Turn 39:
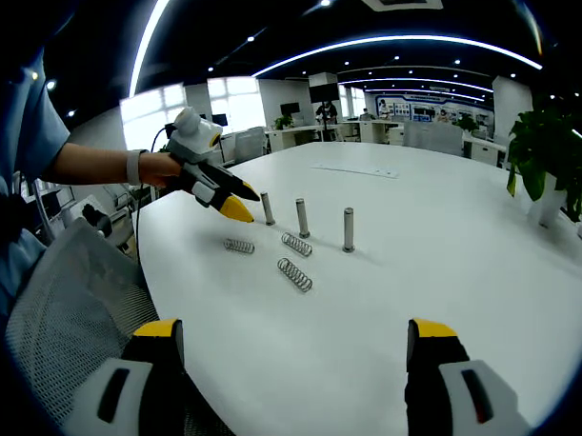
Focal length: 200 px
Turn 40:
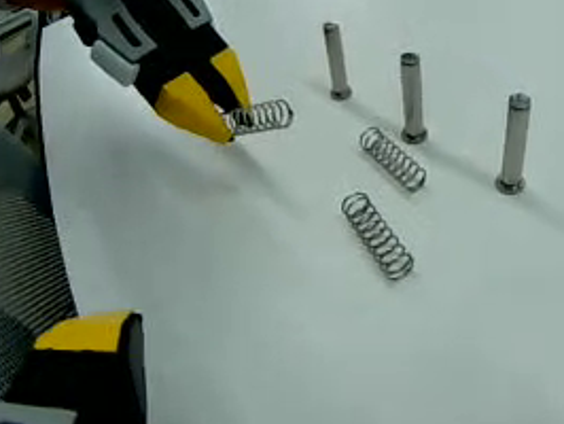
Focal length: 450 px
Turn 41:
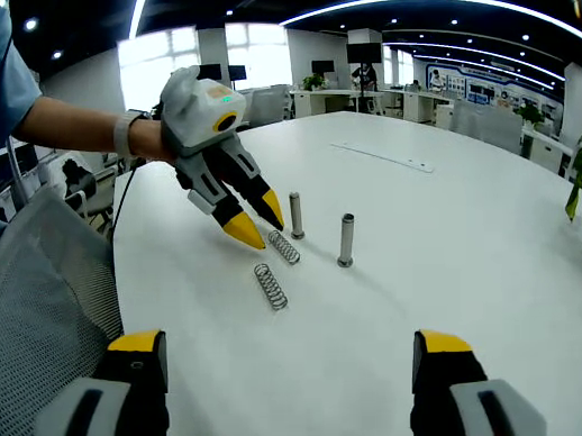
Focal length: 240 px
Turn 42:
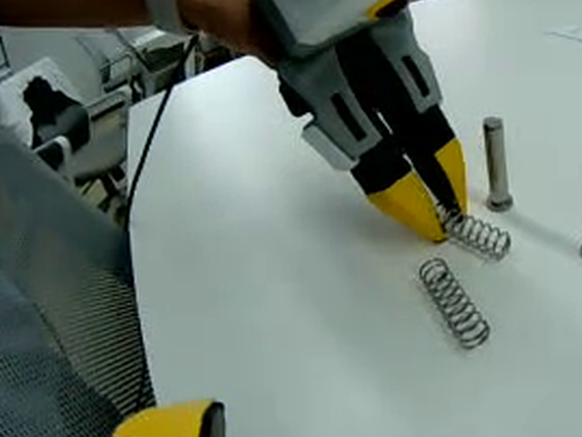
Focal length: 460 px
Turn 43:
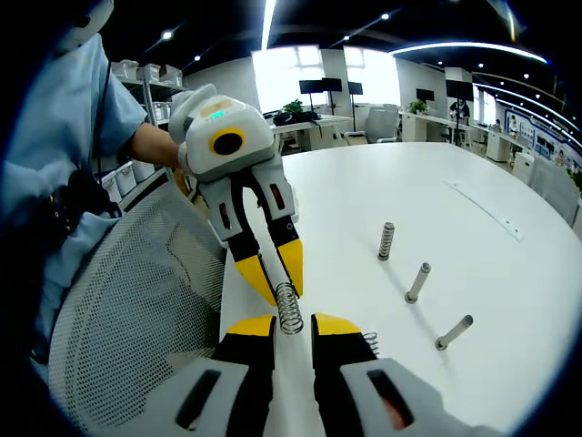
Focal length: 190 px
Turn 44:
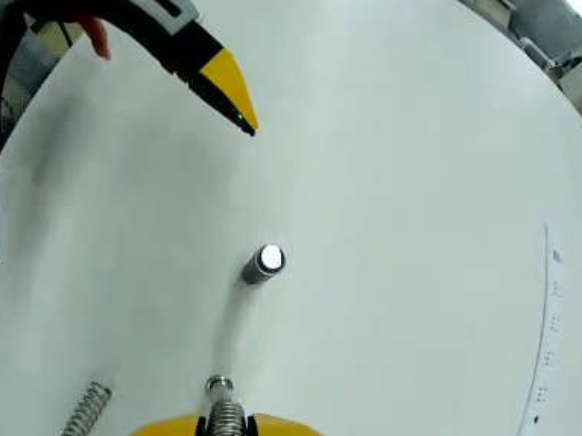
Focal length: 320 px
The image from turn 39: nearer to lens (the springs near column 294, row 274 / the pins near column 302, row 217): The springs
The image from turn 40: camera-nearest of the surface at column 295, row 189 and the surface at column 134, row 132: The surface at column 295, row 189
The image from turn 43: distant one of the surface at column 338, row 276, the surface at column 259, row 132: The surface at column 338, row 276
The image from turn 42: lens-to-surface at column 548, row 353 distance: 17.3 cm
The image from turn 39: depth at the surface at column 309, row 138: 410.3 cm
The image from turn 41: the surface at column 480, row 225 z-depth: 27.8 cm
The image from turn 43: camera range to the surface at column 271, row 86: 363.6 cm
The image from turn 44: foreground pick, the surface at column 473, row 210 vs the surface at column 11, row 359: The surface at column 11, row 359
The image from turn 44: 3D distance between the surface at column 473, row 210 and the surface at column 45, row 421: 40.6 cm
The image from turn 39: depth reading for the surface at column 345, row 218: 23.9 cm
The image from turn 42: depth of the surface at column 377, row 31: 23.5 cm
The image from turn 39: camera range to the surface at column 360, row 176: 52.8 cm
